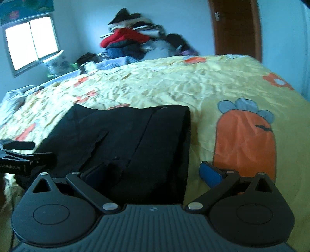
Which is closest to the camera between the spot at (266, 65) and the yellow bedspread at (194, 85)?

yellow bedspread at (194, 85)

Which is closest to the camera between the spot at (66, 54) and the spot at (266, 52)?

spot at (266, 52)

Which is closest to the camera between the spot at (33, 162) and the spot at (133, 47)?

spot at (33, 162)

